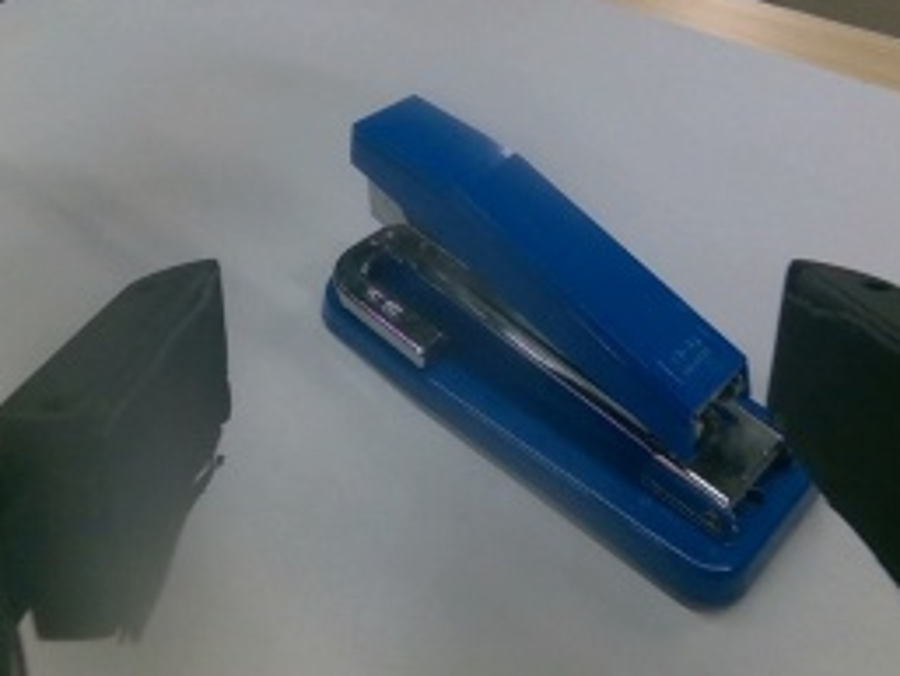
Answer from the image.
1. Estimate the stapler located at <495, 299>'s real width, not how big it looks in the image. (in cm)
6.0
